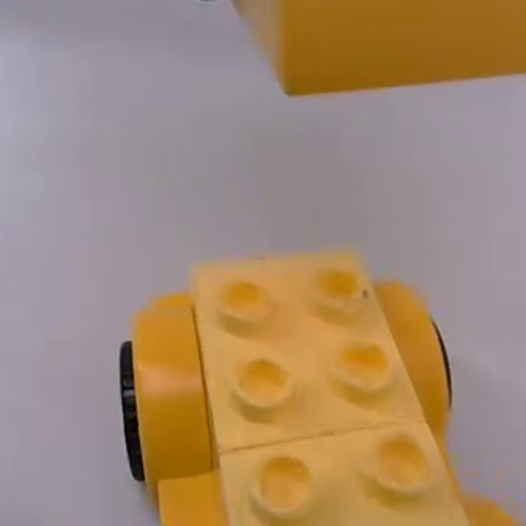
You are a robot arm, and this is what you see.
The up/down move of the end effector in its own frame that lines it up with the yellow lego block at pixel <300, 356> is 14 millimetres up.
Looking down the gripper's axis, the fingertips are behind the yellow lego block at pixel <300, 356> by 14 millimetres.
I need to move sideways to line up with the yellow lego block at pixel <300, 356>, and the move is 4 millimetres to the right.
